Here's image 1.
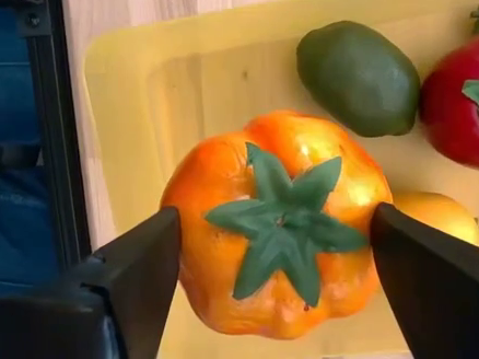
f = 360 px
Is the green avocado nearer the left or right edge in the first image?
right
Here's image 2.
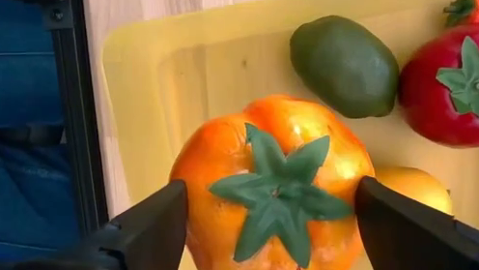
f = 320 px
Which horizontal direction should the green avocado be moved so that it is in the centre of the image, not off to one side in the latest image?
left
